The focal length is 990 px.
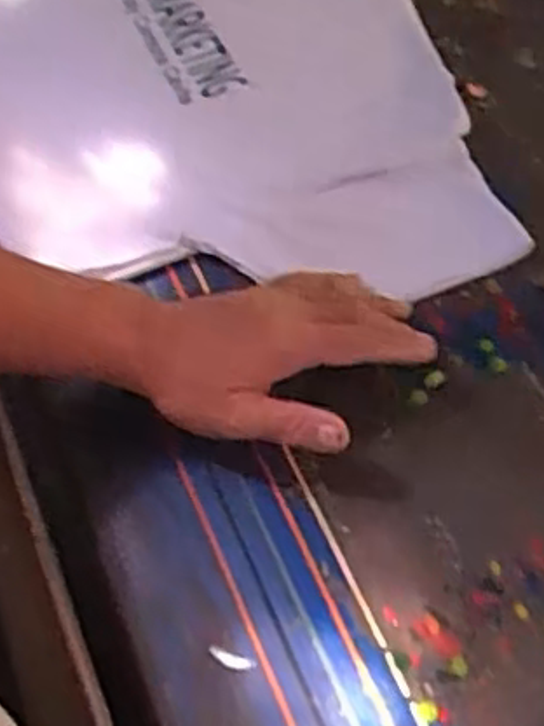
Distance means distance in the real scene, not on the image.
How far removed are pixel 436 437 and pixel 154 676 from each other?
217 mm

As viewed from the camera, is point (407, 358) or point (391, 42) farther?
point (391, 42)

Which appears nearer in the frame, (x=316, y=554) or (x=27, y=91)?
(x=316, y=554)

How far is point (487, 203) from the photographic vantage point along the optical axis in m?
0.686

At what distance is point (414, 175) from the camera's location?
684 millimetres

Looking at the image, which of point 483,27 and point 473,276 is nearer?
point 473,276

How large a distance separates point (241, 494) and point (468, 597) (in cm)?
14.3

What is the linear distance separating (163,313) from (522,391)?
0.230 meters

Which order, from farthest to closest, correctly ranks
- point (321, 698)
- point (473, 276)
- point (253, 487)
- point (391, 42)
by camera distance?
point (391, 42) → point (473, 276) → point (253, 487) → point (321, 698)

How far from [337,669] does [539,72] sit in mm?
491

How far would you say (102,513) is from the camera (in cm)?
58.7

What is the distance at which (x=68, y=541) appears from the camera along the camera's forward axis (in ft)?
1.920

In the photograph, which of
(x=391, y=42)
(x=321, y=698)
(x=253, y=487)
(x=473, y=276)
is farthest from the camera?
(x=391, y=42)

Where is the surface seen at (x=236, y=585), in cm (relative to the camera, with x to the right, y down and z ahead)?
(-2.0, 12.6, 56.3)

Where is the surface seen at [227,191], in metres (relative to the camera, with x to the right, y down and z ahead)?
(-0.031, -0.121, 0.706)

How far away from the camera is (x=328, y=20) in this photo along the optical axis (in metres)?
0.798

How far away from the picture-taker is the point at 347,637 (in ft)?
1.785

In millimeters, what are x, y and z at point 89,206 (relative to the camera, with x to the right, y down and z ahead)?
(-128, -110, 709)

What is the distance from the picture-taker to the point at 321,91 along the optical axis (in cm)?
75.3

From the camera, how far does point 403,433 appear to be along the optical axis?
60.7cm

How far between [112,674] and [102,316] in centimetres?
19.9

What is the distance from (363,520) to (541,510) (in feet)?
0.348

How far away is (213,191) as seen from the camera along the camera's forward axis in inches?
27.68
